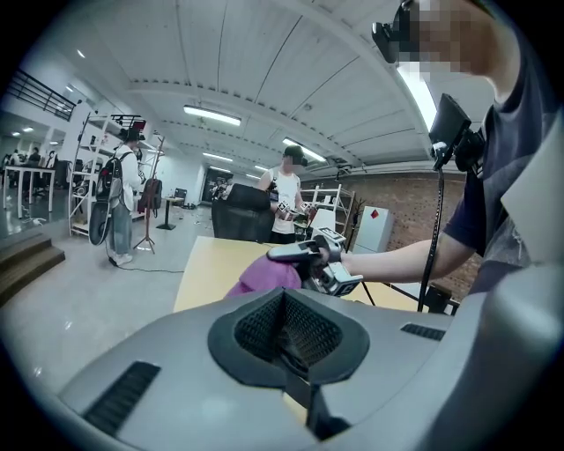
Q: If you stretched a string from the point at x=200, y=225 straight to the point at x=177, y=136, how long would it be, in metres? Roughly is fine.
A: I get 3.31 m.
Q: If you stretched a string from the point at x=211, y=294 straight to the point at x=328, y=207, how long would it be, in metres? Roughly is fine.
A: I get 3.84 m.
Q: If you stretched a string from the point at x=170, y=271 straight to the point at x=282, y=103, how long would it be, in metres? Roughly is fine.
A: I get 3.15 m.
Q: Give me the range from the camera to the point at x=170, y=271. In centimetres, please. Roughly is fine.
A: Roughly 133 cm from the viewpoint.
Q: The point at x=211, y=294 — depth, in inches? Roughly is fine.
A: Estimated at 14 in.
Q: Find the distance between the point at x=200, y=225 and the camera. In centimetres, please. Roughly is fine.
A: It's about 351 cm away.
